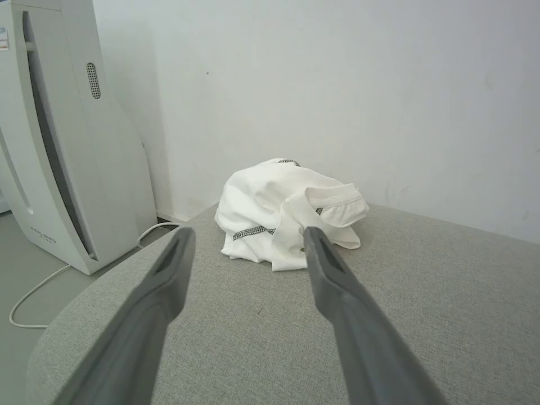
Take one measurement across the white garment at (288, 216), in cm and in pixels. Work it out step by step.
True span ≈ 19.1 cm
Edges: (221, 197), (357, 237)
Span in the image = √((357 - 221)² + (237 - 197)²) = 142 px
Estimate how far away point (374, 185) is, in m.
0.672
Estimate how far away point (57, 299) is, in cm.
80.7
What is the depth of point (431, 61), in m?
0.523
